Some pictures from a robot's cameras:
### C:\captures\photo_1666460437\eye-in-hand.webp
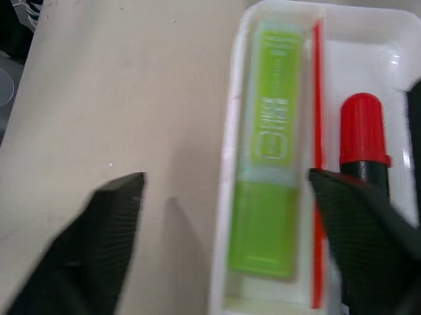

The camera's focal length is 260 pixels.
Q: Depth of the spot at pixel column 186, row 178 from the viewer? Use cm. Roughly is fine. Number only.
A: 12
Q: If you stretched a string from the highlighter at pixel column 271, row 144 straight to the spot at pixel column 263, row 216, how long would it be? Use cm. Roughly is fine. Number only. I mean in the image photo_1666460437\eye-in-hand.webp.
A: 3
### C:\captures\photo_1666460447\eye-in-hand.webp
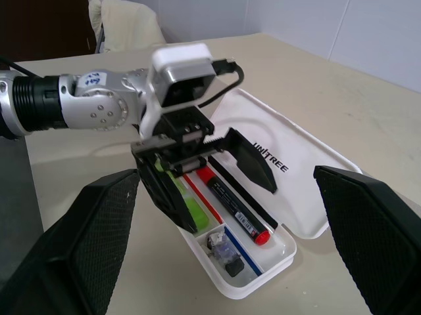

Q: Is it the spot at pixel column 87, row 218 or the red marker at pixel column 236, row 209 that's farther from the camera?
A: red marker at pixel column 236, row 209
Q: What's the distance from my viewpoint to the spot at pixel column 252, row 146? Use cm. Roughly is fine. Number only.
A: 24
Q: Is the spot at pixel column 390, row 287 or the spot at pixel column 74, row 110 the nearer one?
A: spot at pixel column 390, row 287
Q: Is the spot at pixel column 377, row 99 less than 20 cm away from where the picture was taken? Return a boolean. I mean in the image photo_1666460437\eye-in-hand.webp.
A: true
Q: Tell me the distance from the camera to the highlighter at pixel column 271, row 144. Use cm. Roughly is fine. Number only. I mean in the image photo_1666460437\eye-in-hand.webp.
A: 12
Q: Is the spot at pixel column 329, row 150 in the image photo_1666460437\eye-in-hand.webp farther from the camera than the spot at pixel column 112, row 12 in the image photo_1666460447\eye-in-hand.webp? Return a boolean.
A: false
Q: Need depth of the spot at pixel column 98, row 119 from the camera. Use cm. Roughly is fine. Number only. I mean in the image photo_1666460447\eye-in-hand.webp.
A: 25
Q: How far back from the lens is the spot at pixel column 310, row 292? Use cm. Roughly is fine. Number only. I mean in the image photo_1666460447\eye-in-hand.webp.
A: 22
